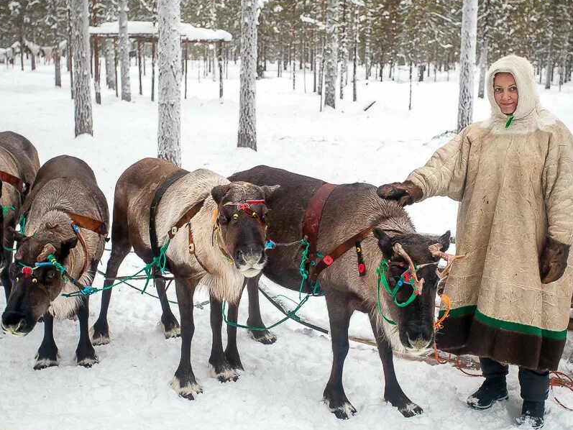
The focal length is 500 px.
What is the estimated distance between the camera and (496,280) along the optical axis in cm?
348

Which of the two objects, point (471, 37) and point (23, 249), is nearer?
point (23, 249)

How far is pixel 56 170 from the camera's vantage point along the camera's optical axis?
17.4ft

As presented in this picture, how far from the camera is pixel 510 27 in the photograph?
35.3 m

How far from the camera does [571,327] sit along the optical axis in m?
5.13

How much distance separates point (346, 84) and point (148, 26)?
48.7ft

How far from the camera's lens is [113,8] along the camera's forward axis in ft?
122

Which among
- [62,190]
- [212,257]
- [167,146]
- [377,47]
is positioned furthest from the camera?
[377,47]

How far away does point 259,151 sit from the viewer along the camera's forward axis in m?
14.2

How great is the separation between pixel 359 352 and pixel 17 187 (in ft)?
13.7

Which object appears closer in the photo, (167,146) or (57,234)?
(57,234)

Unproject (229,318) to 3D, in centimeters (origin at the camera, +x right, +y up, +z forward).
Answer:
(-51, -93, 450)

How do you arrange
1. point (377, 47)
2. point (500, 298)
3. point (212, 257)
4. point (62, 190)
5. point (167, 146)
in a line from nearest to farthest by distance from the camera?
1. point (500, 298)
2. point (212, 257)
3. point (62, 190)
4. point (167, 146)
5. point (377, 47)

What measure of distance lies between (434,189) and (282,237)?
137cm

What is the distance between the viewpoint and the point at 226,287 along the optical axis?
4.19 m

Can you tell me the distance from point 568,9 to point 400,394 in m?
39.6

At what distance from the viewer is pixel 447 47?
131ft

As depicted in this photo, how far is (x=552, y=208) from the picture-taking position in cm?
332

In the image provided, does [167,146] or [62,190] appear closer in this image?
[62,190]

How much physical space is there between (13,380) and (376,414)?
3.04 m

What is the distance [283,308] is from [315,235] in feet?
5.65

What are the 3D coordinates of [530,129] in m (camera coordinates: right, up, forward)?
(1.70, 0.59, 3.41)

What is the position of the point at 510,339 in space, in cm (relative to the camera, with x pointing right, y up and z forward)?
(156, -86, 343)
